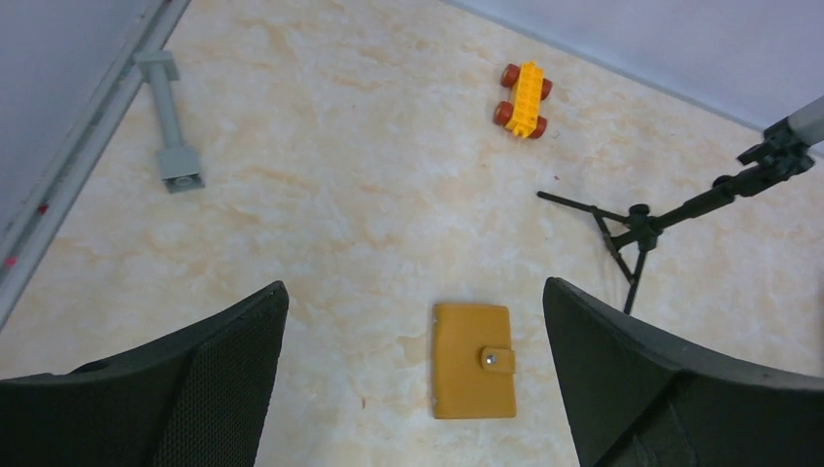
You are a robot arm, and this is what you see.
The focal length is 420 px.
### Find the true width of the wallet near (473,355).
7.8 cm

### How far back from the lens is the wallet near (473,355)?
39.4 cm

